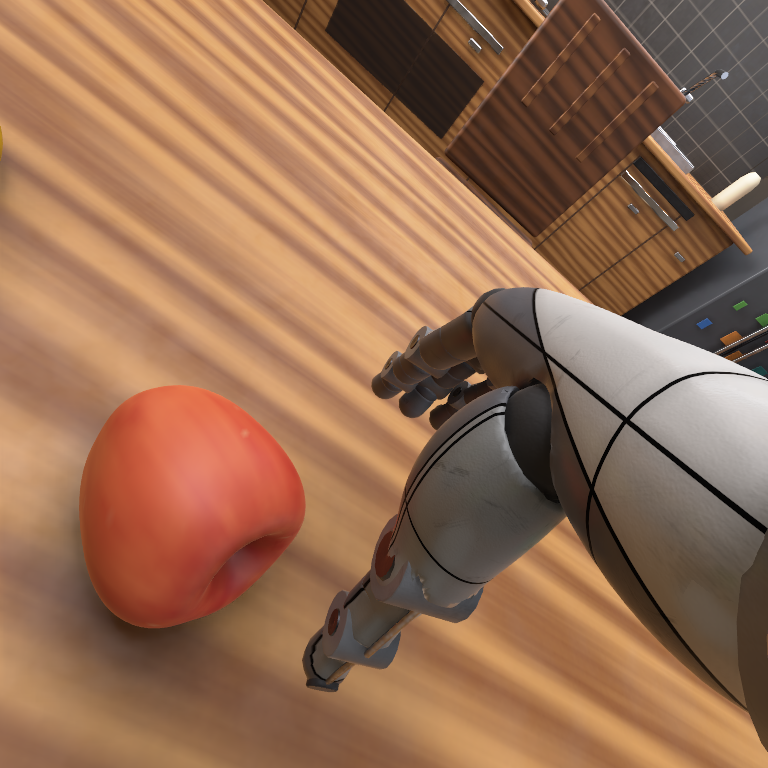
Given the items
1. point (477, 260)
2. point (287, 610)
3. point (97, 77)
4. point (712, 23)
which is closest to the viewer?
point (287, 610)

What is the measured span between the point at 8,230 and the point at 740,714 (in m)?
0.71

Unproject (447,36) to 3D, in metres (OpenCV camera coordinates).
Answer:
(0.339, -1.857, 2.291)

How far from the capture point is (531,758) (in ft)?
0.87

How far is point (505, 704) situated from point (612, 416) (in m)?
0.29

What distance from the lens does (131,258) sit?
281mm

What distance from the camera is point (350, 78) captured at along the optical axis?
8.332ft

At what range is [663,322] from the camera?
292.6 centimetres

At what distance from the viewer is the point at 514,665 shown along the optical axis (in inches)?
11.54

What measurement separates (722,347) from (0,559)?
3594 mm

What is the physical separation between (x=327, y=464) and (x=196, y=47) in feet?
1.53

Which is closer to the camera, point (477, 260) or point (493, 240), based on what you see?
point (477, 260)

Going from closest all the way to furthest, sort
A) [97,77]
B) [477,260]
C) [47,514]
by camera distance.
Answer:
[47,514] → [97,77] → [477,260]

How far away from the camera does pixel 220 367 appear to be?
0.28 meters

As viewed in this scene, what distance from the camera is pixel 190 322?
282 millimetres

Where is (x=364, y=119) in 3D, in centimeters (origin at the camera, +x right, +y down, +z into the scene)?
(-2.8, -37.4, 60.7)

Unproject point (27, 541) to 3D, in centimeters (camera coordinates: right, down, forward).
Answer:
(-15.2, 6.7, 18.3)

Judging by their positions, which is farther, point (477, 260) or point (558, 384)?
point (477, 260)

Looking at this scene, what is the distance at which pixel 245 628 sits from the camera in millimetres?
213

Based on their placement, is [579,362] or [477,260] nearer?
[579,362]

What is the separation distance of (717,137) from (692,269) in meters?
0.82

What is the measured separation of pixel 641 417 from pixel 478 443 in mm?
31

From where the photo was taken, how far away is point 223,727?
0.622ft
